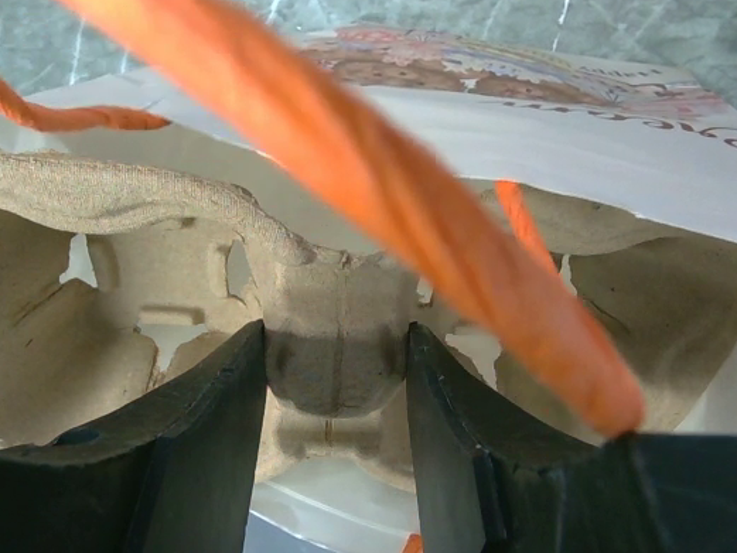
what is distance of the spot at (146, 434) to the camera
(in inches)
roughly 3.0 in
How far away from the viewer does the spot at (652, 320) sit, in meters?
roughly 0.150 m
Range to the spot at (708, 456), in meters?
roughly 0.034 m
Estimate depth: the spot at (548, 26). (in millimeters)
roughly 325 mm
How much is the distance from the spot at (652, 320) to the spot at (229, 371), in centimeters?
roughly 11.2 cm
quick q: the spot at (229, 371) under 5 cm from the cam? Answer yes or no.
no
